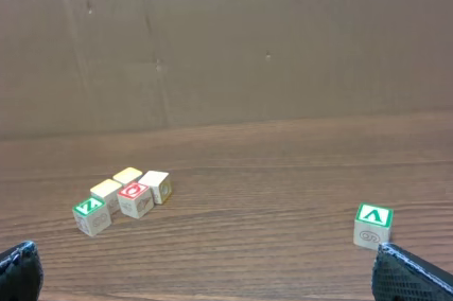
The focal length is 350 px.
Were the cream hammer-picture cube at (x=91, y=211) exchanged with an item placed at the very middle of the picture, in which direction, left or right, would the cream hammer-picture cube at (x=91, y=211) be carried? Right.
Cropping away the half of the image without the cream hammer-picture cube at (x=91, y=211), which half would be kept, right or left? Left.
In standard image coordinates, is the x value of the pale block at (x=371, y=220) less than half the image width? No.
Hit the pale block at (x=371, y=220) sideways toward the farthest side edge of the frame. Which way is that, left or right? Left.
